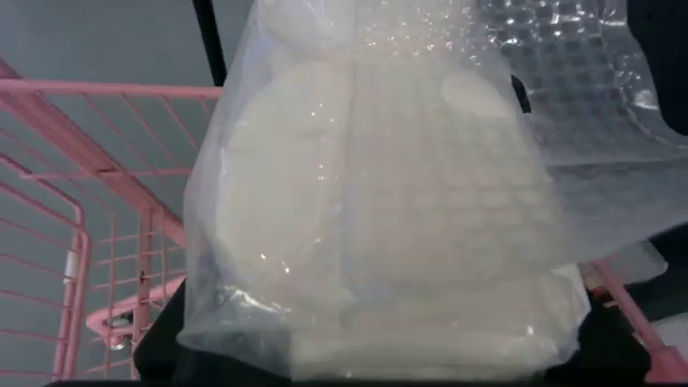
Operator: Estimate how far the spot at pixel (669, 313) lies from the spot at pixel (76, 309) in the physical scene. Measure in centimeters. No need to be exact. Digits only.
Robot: 60
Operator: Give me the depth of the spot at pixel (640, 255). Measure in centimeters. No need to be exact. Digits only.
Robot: 40
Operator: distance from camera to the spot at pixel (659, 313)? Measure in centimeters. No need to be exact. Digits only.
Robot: 37
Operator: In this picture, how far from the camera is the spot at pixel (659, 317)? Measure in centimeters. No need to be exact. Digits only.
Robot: 37
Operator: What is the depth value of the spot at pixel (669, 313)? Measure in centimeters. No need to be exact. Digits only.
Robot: 37
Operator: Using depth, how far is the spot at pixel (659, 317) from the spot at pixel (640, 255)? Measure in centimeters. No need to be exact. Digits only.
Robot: 7
